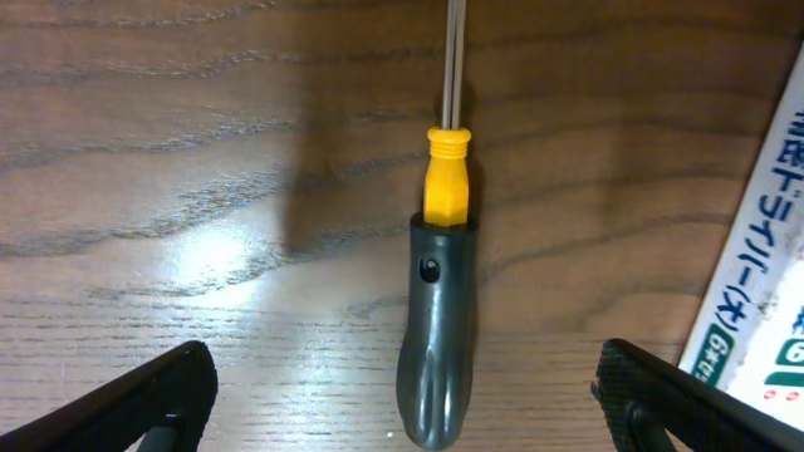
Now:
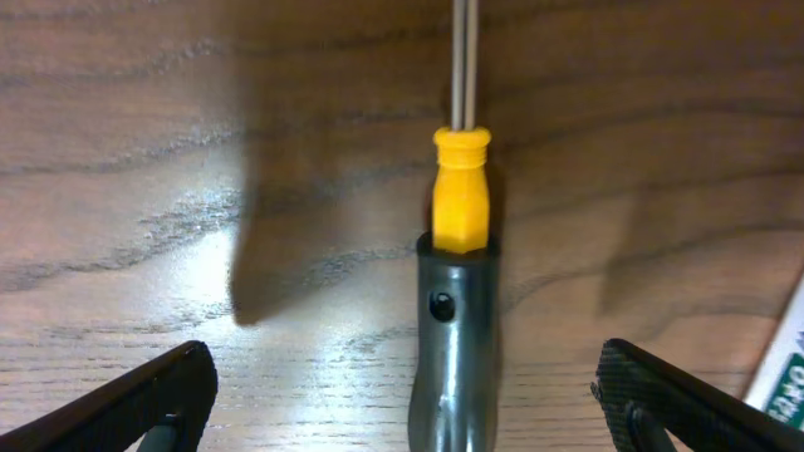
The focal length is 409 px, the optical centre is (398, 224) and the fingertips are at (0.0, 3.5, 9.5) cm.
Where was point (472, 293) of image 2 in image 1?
[454, 259]
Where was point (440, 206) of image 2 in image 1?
[430, 188]
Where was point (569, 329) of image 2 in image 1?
[535, 301]
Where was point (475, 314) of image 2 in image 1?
[456, 277]
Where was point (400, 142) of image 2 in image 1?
[400, 138]
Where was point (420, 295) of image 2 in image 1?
[411, 264]
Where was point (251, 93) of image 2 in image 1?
[283, 94]
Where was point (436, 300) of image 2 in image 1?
[425, 266]
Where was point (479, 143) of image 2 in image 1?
[462, 140]
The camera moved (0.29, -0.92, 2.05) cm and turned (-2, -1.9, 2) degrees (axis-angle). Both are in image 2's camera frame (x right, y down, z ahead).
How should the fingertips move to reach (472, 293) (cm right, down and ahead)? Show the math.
In image 1: (454, 259)
Lens distortion: small
Corrected for the turn = (454, 259) rotated by (2, 1.9, -2) degrees = (469, 243)
Disparity in y = 243 − 293 = -50 px
Pixels from centre = 243 − 224 = 19 px
Depth = (focal length × move down − pixels from centre × move ahead) ÷ disparity = (409 × (-0.92) − 19 × 2.05) ÷ (-50) = (-376.28 − 38.95) ÷ (-50) = -415.23 ÷ (-50) = 8.3 cm
Right of the camera = (x − centre x) × depth ÷ focal length = (472 − 398) × 8.3 ÷ 409 = 1.5 cm
Down from the camera = (y − centre y) × depth ÷ focal length = (293 − 224) × 8.3 ÷ 409 = 1.4 cm
From the fingertips = (right, down, depth) − fingertips = (1.5, 1.4, 8.3) − (0.0, 3.5, 9.5) = (1.5, -2.1, -1.2) cm
Between the fingers? no
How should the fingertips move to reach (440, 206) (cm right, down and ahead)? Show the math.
In image 1: (430, 188)
Lens distortion: small
Corrected for the turn = (430, 188) rotated by (2, 1.9, -2) degrees = (442, 172)
Disparity in y = 172 − 206 = -34 px
Pixels from centre = 172 − 224 = -52 px
Depth = (focal length × move down − pixels from centre × move ahead) ÷ disparity = (409 × (-0.92) − (-52) × 2.05) ÷ (-34) = (-376.28 − (-106.6)) ÷ (-34) = -269.68 ÷ (-34) = 7.9 cm
Right of the camera = (x − centre x) × depth ÷ focal length = (440 − 398) × 7.9 ÷ 409 = 0.8 cm
Down from the camera = (y − centre y) × depth ÷ focal length = (206 − 224) × 7.9 ÷ 409 = -0.3 cm
From the fingertips = (right, down, depth) − fingertips = (0.8, -0.3, 7.9) − (0.0, 3.5, 9.5) = (0.8, -3.8, -1.6) cm
Between the fingers? no
